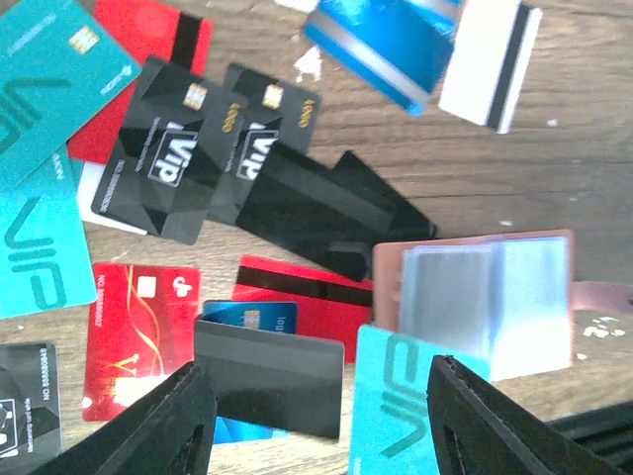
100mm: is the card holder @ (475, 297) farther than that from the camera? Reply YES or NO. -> YES
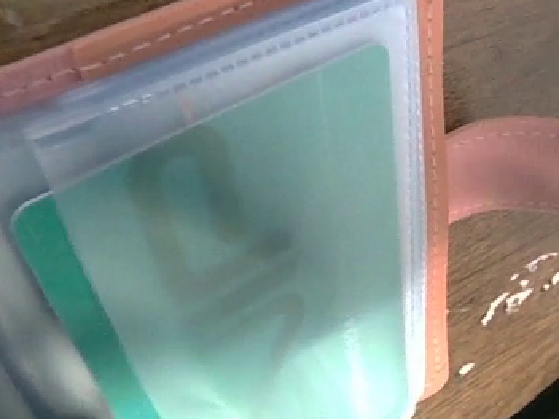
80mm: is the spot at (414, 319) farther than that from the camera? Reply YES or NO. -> YES
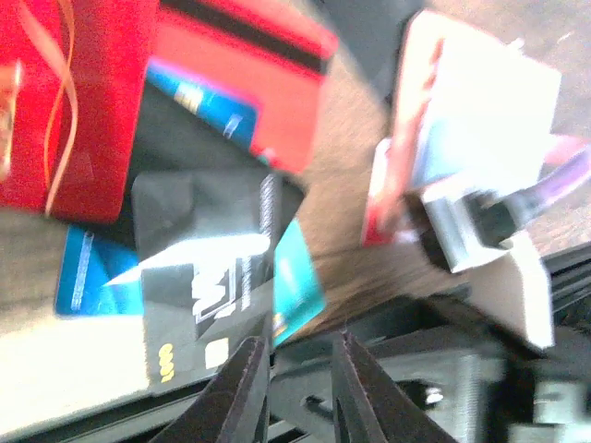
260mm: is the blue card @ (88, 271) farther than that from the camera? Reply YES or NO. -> NO
